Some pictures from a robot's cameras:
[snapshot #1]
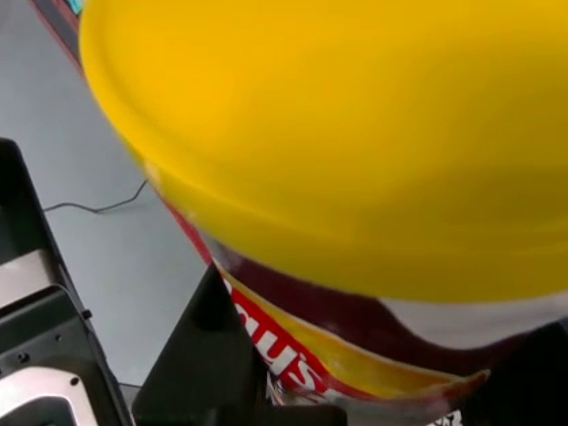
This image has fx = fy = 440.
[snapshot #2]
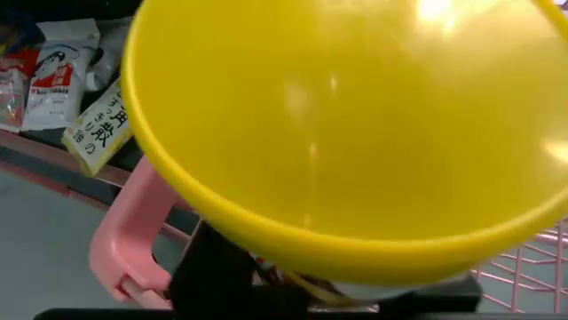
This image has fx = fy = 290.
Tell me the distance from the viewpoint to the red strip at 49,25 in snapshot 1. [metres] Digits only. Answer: 1.93
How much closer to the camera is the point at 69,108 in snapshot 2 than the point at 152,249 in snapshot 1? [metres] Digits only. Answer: 0.87
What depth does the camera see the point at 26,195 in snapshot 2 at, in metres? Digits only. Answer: 1.15
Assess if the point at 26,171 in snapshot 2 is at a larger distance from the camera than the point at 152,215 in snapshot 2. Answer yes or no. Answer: yes
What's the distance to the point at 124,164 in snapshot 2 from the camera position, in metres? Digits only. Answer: 0.44
